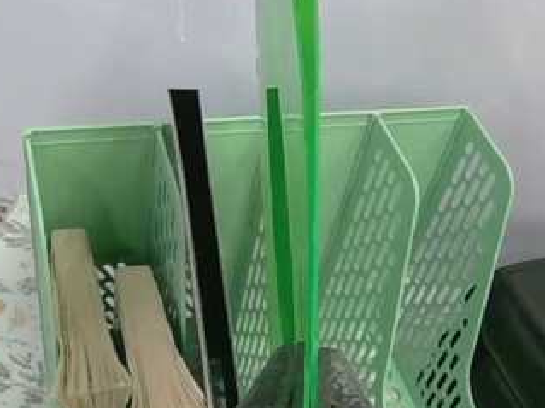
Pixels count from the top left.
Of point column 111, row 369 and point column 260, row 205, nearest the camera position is point column 111, row 369.
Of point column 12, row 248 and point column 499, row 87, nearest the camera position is point column 499, row 87.
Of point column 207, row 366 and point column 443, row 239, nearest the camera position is point column 207, row 366.
